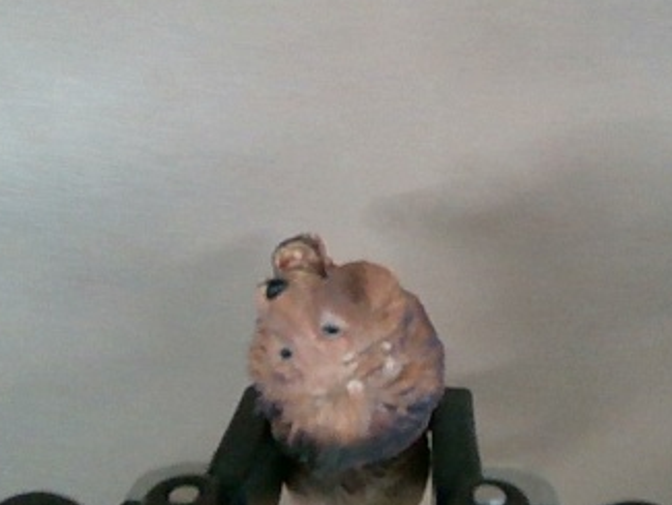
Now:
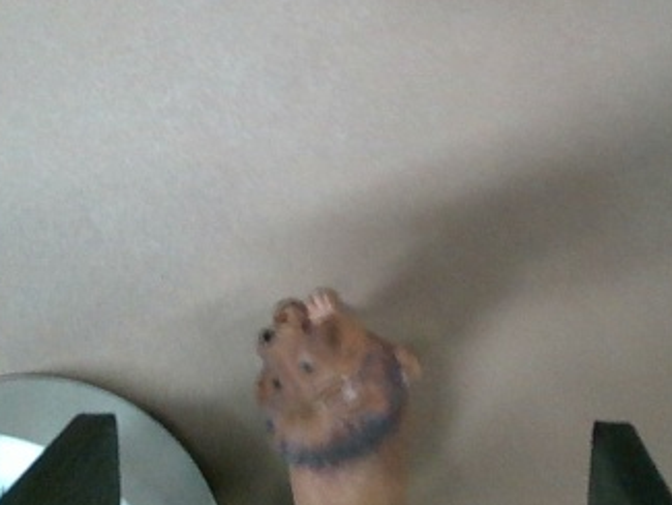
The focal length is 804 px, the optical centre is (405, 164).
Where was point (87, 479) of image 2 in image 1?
on the gripper
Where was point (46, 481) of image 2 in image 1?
on the gripper
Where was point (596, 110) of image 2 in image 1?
out of view
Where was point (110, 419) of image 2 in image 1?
on the gripper
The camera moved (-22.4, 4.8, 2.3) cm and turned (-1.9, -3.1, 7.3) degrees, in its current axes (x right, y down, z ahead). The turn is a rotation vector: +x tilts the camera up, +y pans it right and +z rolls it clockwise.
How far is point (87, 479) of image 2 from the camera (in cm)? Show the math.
In image 1: it moves with the camera, so can't triangulate
Estimated depth ≈ 13.8 cm
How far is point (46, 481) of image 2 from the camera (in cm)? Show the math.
In image 1: it moves with the camera, so can't triangulate
Estimated depth ≈ 12.4 cm
